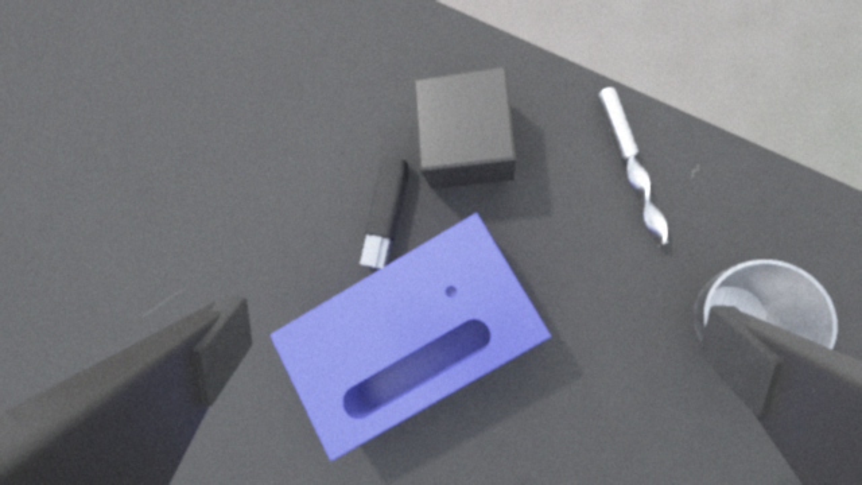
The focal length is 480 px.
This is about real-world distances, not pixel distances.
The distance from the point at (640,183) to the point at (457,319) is 4.3 in.
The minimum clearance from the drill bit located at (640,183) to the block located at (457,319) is 2.6 in.
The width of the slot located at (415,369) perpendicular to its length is 0.5 in.
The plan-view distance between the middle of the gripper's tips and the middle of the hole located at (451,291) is 0.7 in.
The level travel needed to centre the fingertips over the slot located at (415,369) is 1.5 in.
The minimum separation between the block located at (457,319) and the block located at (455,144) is 0.8 in.
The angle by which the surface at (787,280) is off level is 80°.
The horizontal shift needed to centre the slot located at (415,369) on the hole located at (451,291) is 1.4 in.
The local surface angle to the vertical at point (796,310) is 16°.
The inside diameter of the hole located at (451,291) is 0.2 in.
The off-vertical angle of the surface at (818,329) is 7°.
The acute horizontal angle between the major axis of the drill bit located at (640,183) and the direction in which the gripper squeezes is 72°.
